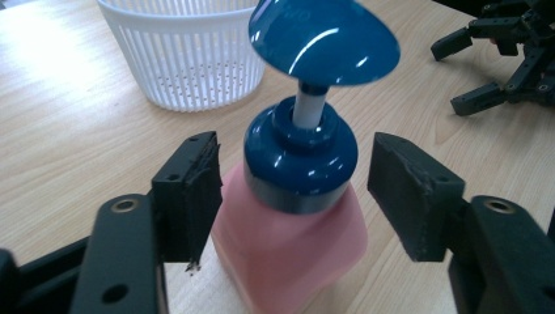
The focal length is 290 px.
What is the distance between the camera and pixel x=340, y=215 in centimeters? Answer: 11.5 centimeters or so.
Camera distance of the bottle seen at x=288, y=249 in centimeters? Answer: Maybe 11.1 centimeters.
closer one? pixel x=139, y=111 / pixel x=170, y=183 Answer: Pixel x=170, y=183 is closer to the camera.
